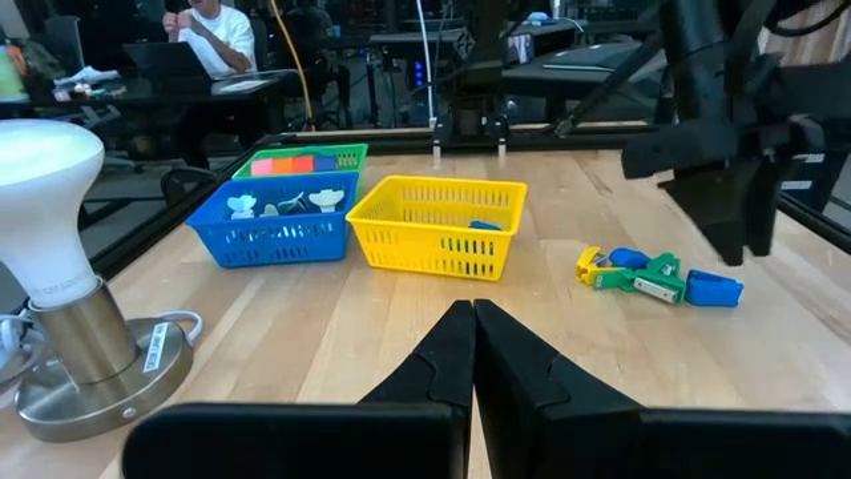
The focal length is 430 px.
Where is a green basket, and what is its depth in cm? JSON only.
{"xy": [350, 153], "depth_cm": 58.6}
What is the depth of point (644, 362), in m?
0.287
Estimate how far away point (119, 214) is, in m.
2.967
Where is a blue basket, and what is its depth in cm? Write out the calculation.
Location: (306, 237)
Edges: (192, 226), (344, 215)
Size in the image = sqrt((344 - 192)**2 + (226 - 215)**2) = 152 px
Real size ~ 14.0 cm
Distance from the camera = focal length * real size / size in the image = 430 * 14.0 / 152 = 39.6 cm
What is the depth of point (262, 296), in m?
0.382
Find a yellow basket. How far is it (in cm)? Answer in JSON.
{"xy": [468, 254], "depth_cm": 36.8}
